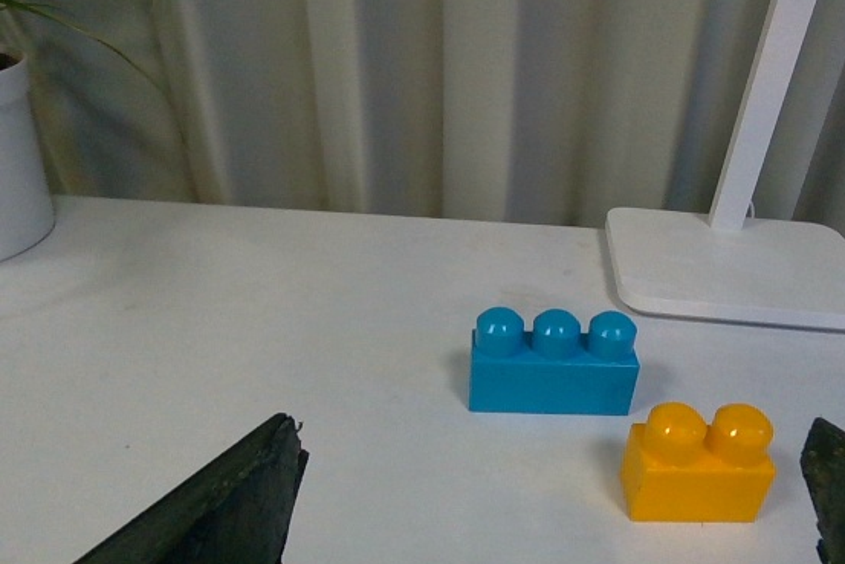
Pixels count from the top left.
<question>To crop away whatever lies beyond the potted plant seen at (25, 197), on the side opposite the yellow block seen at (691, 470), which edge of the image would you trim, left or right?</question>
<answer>left</answer>
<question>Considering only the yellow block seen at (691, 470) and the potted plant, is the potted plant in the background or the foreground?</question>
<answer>the background</answer>
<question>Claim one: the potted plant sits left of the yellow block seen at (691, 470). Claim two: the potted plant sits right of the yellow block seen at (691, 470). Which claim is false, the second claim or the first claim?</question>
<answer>the second claim</answer>
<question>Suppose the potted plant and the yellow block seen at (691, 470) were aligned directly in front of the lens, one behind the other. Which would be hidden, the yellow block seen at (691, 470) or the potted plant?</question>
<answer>the potted plant</answer>
